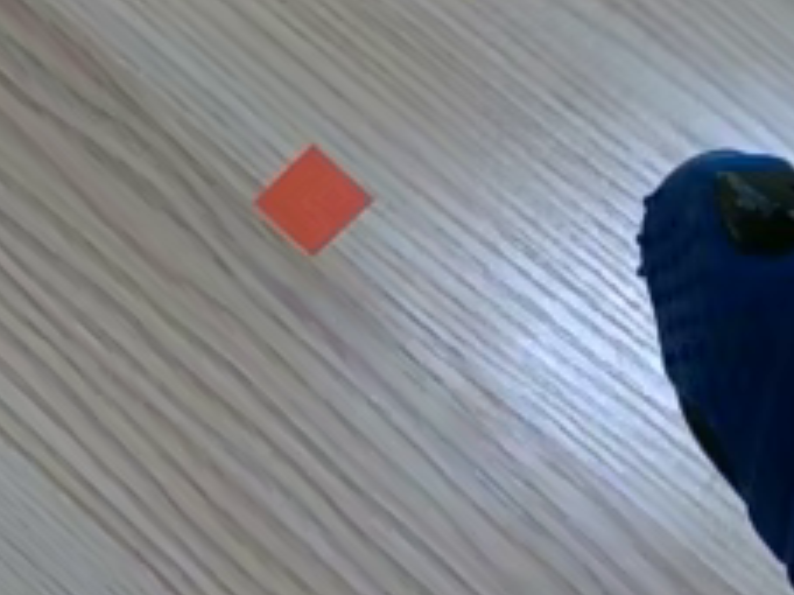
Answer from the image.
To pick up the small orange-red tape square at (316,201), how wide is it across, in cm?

2.0 centimeters

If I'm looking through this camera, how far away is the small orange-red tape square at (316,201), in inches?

12.4 inches

